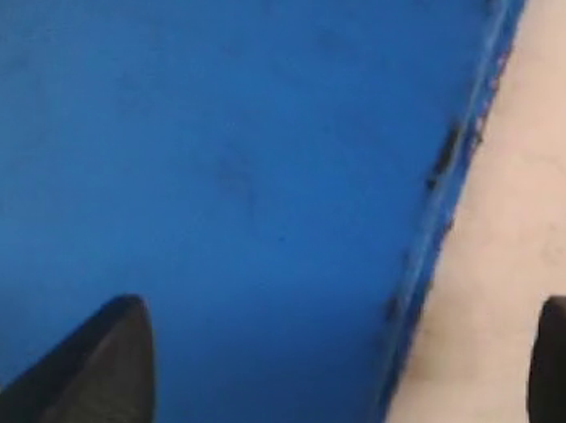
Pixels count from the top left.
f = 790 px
The camera sees the spot at pixel (131, 289) at a depth of 0.170 m.
Weighing the spot at pixel (285, 385) against the spot at pixel (460, 7) for camera distance, the nearer is the spot at pixel (460, 7).
The range from the camera to the spot at pixel (382, 385) is 0.145 m.
Of the spot at pixel (147, 138) and the spot at pixel (414, 215), the more remote from the camera is the spot at pixel (147, 138).
The distance from the camera to the spot at pixel (439, 299) is 0.151 m.
